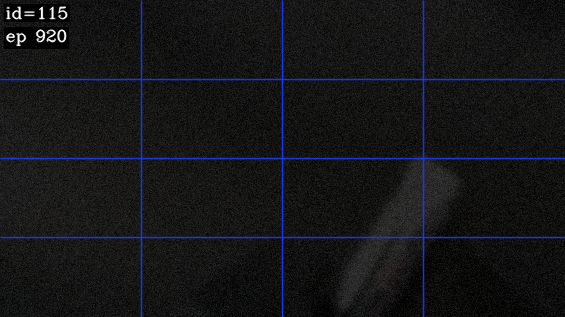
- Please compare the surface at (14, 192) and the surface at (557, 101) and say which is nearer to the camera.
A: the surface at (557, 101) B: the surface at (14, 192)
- A
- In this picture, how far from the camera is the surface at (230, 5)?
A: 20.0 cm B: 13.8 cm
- B
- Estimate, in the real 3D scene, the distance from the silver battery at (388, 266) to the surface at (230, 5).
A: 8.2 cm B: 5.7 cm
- A
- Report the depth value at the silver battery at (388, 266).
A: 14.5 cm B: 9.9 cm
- B
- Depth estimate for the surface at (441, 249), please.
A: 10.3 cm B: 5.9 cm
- A
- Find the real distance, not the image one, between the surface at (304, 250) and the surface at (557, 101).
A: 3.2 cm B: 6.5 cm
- B
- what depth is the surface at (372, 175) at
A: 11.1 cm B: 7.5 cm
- A
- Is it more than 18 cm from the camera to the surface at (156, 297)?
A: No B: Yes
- A
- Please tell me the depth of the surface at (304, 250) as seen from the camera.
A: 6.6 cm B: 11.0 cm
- B
